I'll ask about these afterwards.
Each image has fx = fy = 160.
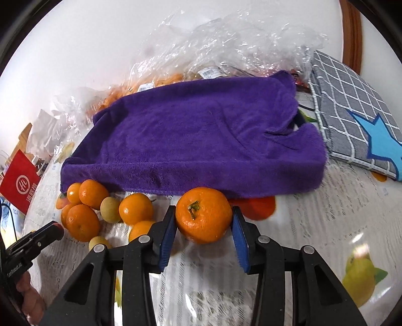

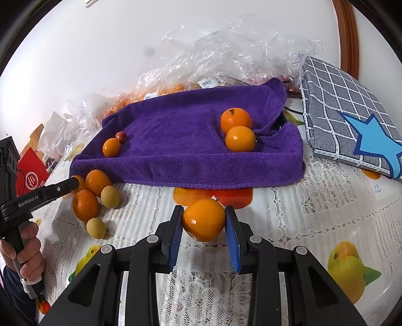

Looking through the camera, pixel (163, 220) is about 146 mm away.
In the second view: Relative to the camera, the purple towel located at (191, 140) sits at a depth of 219 mm.
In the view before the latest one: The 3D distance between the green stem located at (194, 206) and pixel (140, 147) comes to 149 mm.
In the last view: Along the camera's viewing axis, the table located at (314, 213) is 114 mm out.
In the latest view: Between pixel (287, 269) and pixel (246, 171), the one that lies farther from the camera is pixel (246, 171).
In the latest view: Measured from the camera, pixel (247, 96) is 263 mm away.
